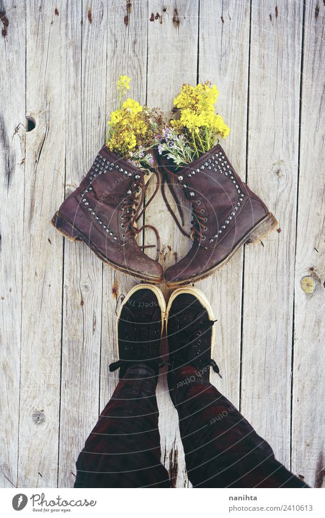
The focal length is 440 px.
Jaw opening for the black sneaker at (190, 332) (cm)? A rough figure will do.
About 10 cm across.

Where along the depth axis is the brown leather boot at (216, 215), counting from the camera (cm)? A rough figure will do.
The camera is 92 cm from the brown leather boot at (216, 215).

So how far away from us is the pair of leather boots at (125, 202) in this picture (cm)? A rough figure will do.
Estimated at 92 cm.

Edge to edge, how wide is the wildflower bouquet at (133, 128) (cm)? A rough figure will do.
Approximately 11 cm.

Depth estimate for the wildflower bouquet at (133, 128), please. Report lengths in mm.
Somewhere near 889 mm.

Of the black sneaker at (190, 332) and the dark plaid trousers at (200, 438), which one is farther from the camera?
Farther: the black sneaker

